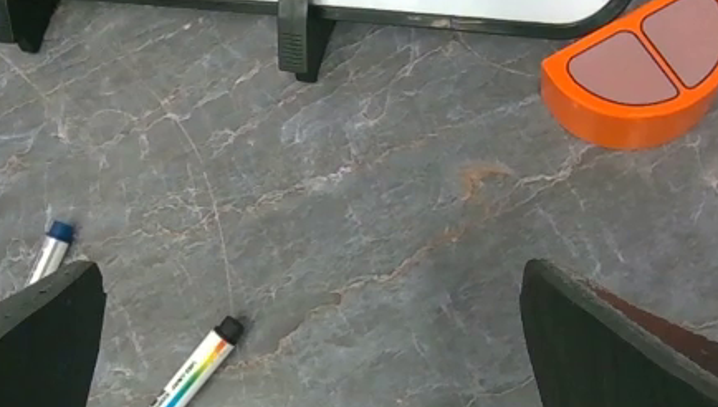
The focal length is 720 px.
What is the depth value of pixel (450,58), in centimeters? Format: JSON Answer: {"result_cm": 29.0}
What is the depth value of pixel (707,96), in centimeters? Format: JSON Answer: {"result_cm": 23.3}
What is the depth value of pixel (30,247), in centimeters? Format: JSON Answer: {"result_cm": 31.4}
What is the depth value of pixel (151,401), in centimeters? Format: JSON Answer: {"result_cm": 27.9}
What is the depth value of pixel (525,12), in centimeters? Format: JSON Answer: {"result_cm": 25.4}
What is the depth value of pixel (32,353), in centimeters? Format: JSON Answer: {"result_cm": 10.9}
